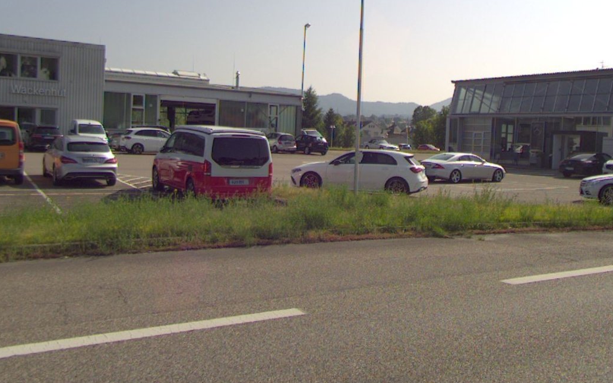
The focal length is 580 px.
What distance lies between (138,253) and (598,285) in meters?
6.21

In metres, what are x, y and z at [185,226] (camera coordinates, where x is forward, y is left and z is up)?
(9.71, 2.00, -0.55)

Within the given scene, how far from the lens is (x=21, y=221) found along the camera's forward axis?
839 centimetres

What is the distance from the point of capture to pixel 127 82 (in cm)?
4384

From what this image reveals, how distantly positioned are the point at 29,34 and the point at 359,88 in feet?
97.5

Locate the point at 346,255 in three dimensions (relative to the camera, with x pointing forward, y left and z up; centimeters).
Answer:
(888, -59, -91)

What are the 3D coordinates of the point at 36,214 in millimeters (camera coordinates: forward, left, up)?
(9858, 4533, -362)

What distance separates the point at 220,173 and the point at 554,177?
21184mm

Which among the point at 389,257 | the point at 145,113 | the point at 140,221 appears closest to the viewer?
the point at 389,257

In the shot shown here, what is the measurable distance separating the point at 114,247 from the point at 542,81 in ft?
132

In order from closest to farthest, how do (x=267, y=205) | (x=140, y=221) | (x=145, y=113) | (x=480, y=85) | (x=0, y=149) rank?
1. (x=140, y=221)
2. (x=267, y=205)
3. (x=0, y=149)
4. (x=145, y=113)
5. (x=480, y=85)

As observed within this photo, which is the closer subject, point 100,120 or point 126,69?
point 100,120

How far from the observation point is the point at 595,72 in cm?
3894

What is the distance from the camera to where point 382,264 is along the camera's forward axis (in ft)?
26.7

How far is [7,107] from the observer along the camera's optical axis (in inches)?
1618

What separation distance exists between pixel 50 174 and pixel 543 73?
35871mm

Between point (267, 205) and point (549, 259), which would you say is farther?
point (267, 205)

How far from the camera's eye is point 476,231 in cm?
1164

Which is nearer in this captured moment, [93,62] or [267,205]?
[267,205]

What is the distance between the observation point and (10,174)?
677 inches

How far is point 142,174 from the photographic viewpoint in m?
20.9

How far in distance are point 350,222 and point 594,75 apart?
114ft

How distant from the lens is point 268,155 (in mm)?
14695
